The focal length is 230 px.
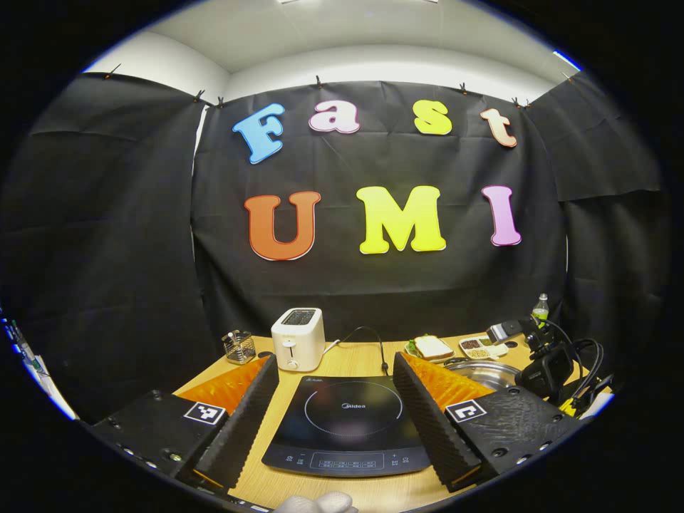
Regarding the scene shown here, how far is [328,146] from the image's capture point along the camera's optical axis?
824mm

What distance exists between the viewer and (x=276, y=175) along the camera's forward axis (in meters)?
0.836

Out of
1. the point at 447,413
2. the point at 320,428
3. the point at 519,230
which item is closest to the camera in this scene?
the point at 447,413

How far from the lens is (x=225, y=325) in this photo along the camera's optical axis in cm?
84.4

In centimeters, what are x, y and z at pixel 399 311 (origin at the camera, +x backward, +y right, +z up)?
(-81.8, 21.7, -23.6)

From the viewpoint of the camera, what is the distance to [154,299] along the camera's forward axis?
0.612m

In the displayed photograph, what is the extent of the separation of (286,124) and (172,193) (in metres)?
0.589

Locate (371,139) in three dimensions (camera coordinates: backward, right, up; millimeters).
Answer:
(-814, 121, 544)

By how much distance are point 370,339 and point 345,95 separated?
1215mm

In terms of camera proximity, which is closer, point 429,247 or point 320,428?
point 320,428

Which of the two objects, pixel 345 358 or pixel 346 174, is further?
pixel 346 174

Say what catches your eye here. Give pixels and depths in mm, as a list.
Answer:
- pot [486,372]: 374 mm
- cooktop [348,420]: 314 mm

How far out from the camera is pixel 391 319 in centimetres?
82.0

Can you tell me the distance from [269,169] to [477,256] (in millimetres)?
921

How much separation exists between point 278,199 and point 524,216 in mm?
1064

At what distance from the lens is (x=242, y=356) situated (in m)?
0.557

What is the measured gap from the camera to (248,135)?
82.5 centimetres

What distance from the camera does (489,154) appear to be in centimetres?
77.0
